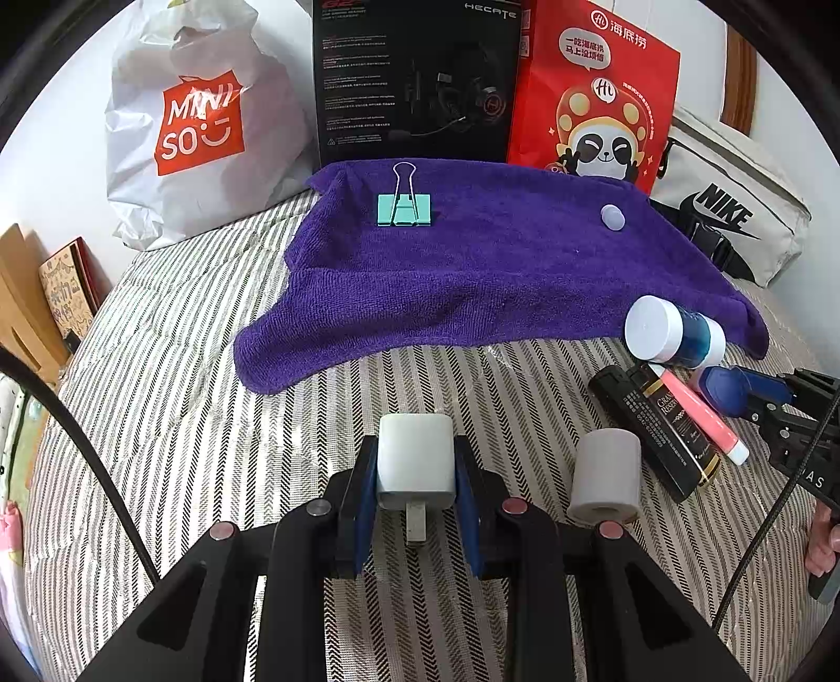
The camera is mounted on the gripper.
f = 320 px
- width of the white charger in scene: 0.025 meters
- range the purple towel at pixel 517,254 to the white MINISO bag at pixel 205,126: 0.271 meters
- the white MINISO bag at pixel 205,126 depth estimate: 0.163 meters
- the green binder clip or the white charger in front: the white charger
